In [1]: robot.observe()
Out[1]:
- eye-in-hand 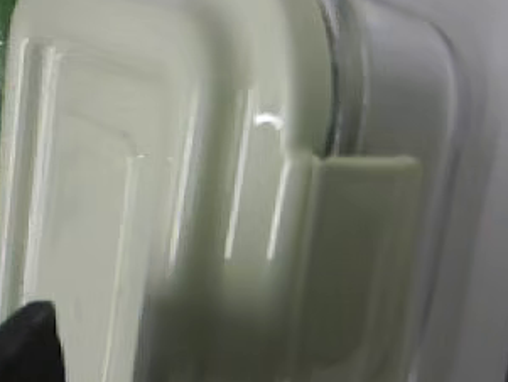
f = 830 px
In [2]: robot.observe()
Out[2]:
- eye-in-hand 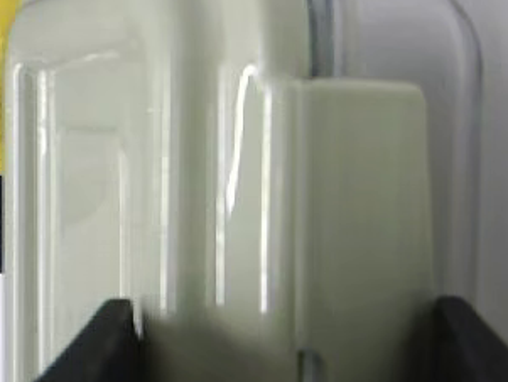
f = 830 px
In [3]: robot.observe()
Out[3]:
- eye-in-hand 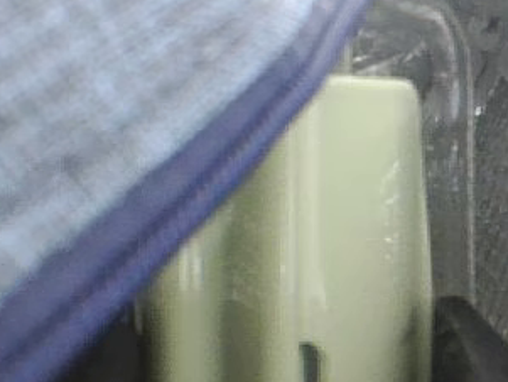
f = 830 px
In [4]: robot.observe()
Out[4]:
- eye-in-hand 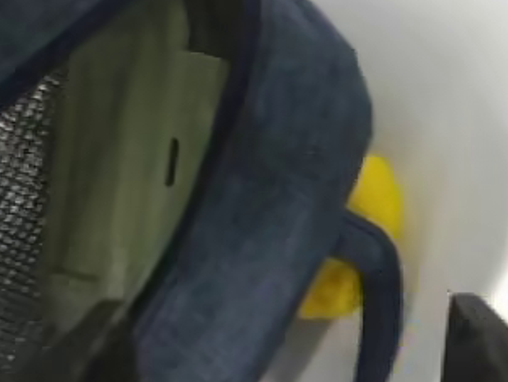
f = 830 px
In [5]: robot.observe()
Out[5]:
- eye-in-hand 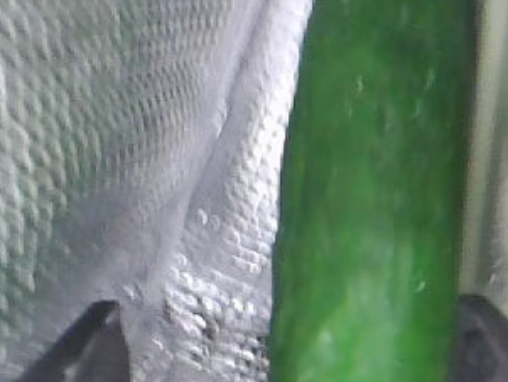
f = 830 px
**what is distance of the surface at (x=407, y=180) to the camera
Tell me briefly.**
Measured from the camera, the surface at (x=407, y=180) is 10.3cm away.

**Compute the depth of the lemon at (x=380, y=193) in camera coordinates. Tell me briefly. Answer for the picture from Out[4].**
The lemon at (x=380, y=193) is at a depth of 33.2cm.

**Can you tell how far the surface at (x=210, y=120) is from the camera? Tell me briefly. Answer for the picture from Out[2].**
From the lens, the surface at (x=210, y=120) is about 10.4cm away.

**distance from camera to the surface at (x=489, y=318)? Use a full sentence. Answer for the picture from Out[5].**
Looking through the camera, the surface at (x=489, y=318) is about 10.7cm away.

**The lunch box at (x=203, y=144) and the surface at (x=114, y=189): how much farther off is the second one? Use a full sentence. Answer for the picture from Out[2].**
The range offset of the surface at (x=114, y=189) beyond the lunch box at (x=203, y=144) is 2.6cm.

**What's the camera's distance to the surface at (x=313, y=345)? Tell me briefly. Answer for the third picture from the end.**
The surface at (x=313, y=345) appears at a camera distance of 9.6cm.

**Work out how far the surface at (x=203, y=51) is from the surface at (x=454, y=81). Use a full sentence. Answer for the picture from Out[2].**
The direct distance between the surface at (x=203, y=51) and the surface at (x=454, y=81) works out to 5.5cm.

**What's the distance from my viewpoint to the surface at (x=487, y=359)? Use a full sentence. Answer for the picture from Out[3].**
The surface at (x=487, y=359) has a depth from the camera of 9.6cm.

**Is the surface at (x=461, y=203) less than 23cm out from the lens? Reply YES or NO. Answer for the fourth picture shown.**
NO.

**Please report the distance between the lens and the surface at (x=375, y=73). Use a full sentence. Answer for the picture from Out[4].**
The image puts the surface at (x=375, y=73) at a depth of 37.7cm.

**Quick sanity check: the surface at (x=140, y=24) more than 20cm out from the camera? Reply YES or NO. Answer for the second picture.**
NO.

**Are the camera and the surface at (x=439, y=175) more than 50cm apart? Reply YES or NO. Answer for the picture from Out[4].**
NO.

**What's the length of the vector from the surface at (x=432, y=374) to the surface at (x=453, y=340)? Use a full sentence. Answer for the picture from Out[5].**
The distance from the surface at (x=432, y=374) to the surface at (x=453, y=340) is 0.6cm.

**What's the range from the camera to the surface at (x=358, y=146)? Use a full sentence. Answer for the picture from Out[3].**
The image puts the surface at (x=358, y=146) at a depth of 9.8cm.

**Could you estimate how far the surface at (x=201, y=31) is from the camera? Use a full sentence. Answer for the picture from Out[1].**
In camera coordinates, the surface at (x=201, y=31) has a depth of 12.0cm.

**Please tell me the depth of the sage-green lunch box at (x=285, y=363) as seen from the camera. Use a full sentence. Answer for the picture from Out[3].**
Along the camera's viewing axis, the sage-green lunch box at (x=285, y=363) is 9.4cm out.

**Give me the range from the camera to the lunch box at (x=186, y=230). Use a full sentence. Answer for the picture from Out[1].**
Looking through the camera, the lunch box at (x=186, y=230) is about 12.5cm away.

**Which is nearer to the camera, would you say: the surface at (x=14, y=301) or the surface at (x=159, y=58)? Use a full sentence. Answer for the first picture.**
From the camera's viewpoint, the closer of the surface at (x=14, y=301) and the surface at (x=159, y=58) is the surface at (x=159, y=58).

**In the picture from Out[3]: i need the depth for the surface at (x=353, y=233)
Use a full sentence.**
In camera coordinates, the surface at (x=353, y=233) has a depth of 9.7cm.

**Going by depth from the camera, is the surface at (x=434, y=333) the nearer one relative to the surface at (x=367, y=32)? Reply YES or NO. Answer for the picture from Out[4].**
YES.

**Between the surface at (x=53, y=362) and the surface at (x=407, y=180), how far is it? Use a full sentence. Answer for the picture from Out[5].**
From the surface at (x=407, y=180) to the surface at (x=53, y=362) it is 4.8cm.

